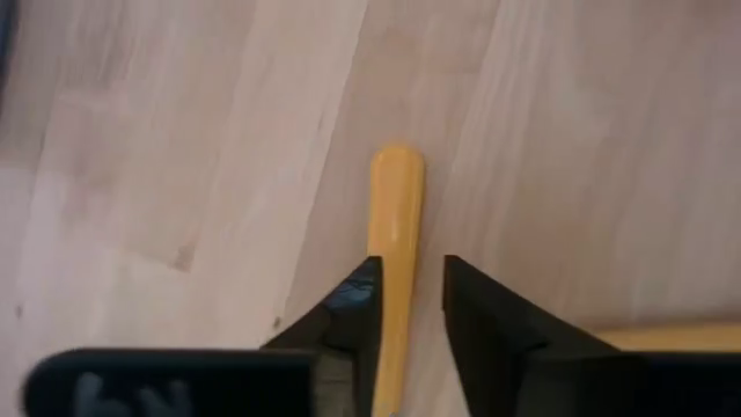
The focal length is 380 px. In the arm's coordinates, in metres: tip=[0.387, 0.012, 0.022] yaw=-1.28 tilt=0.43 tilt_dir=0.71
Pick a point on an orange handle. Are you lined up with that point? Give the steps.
Orange handle: pixel (394, 191)
Where the gripper would land: (412, 270)
Offset right in the image ≈ -0.007 m
Offset up in the image ≈ 0.027 m
Image right, in the arm's axes = (cos(yaw), sin(yaw)) = (cos(-1.28), sin(-1.28)) = (0.287, -0.958)
Image up, in the arm's axes = (-sin(yaw), cos(yaw)) = (0.958, 0.287)
Move = offset right × image right + offset up × image up = -0.007 × (0.287, -0.958) + 0.027 × (0.958, 0.287) = (0.024, 0.014) m
Goal = tip + move = (0.387, 0.012) + (0.024, 0.014) = (0.411, 0.026) m
Length of the move = √(0.024² + 0.014²) = 0.028 m
Lined up (within 0.02 m)? 0.028 ≥ 0.02, so no
